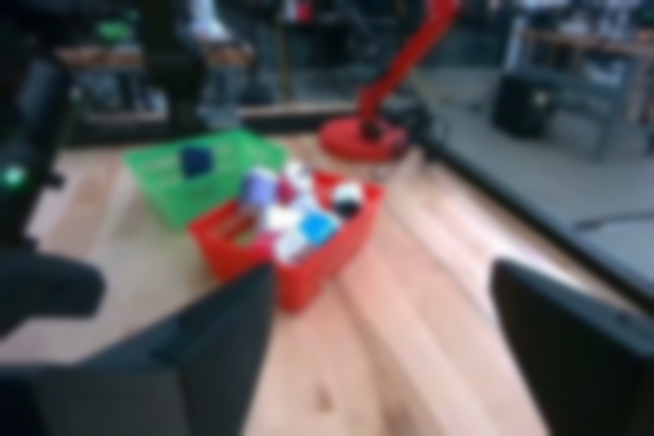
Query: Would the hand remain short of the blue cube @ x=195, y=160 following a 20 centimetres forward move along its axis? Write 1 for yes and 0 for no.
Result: 1
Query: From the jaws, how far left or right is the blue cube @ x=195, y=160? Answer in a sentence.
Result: The lateral offset of the blue cube @ x=195, y=160 from the gripper fingertips is 19.1 centimetres left.
